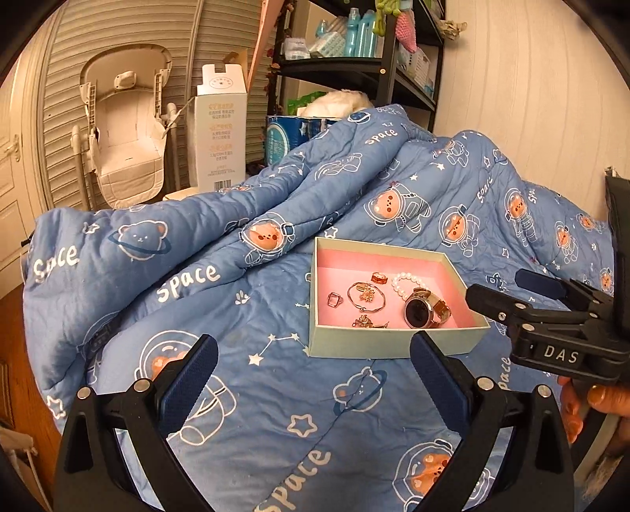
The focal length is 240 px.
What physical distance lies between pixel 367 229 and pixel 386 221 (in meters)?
0.033

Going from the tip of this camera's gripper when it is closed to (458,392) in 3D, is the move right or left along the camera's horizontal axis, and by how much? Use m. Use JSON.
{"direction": "right", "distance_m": 0.049}

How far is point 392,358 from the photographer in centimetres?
23.1

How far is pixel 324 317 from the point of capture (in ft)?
0.885

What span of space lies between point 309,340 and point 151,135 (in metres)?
1.233

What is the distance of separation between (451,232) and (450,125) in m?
1.125

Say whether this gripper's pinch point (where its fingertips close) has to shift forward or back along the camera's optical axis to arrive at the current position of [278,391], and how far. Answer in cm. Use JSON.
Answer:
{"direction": "forward", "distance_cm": 5.4}

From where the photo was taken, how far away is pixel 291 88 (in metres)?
1.541

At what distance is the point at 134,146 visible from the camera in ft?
2.653

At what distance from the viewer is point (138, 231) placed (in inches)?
7.40

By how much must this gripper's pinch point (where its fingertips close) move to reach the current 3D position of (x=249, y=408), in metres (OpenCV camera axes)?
(-0.052, 0.080, 0.034)

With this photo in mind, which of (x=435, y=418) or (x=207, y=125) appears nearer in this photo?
(x=435, y=418)

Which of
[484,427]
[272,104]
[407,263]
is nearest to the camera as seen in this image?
[484,427]

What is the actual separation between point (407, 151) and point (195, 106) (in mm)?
443

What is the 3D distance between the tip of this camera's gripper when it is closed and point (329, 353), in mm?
104

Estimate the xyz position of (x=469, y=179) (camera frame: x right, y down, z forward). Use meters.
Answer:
(0.291, -0.161, 0.364)

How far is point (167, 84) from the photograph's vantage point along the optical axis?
31.87 inches

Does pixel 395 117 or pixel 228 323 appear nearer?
pixel 228 323

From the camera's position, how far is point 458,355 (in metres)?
0.238

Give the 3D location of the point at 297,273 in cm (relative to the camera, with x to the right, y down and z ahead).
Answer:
(-2.3, 1.0, 32.3)

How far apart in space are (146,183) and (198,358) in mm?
1106

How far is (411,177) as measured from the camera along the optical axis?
365 millimetres

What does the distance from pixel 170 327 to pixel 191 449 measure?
114 millimetres

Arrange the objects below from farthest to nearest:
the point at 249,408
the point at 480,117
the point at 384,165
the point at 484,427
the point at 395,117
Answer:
the point at 480,117 > the point at 395,117 > the point at 384,165 > the point at 249,408 > the point at 484,427

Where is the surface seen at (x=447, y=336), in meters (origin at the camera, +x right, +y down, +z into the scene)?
(0.137, 0.074, 0.214)

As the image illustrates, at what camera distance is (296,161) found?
425 mm

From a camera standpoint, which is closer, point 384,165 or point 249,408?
point 249,408
